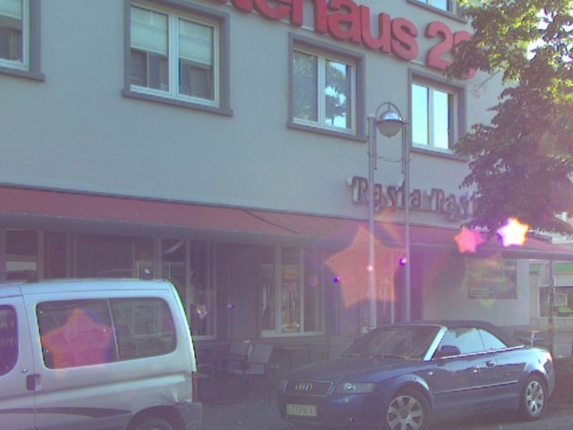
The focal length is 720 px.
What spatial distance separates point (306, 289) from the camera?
14.5 m

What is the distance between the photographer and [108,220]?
29.5 feet

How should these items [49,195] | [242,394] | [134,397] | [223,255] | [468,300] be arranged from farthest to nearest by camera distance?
1. [468,300]
2. [223,255]
3. [242,394]
4. [49,195]
5. [134,397]

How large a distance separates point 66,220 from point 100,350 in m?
3.03

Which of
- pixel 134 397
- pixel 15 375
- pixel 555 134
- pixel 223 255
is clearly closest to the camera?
pixel 15 375

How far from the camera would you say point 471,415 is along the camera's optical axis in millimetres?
9792

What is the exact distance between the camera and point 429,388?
8.58 meters

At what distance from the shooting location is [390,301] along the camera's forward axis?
1660 centimetres

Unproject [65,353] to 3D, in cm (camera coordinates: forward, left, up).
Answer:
(668, 209, -125)

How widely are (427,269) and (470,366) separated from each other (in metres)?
7.00

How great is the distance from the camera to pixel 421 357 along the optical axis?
8689 mm

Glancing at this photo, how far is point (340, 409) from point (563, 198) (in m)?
8.10

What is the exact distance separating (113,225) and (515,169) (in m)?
8.03

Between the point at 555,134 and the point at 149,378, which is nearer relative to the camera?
the point at 149,378

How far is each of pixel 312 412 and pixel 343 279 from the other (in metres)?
6.17

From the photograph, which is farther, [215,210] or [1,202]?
[215,210]

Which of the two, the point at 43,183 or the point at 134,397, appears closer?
the point at 134,397

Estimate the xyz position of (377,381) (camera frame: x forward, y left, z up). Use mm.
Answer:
(8138, -1029, -1820)

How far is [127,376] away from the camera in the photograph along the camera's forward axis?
6.10 metres

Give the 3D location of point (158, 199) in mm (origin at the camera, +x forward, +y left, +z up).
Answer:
(11352, 2013, 223)

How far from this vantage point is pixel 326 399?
8.03m

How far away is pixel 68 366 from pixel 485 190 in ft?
31.0

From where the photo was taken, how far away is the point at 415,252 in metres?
15.8
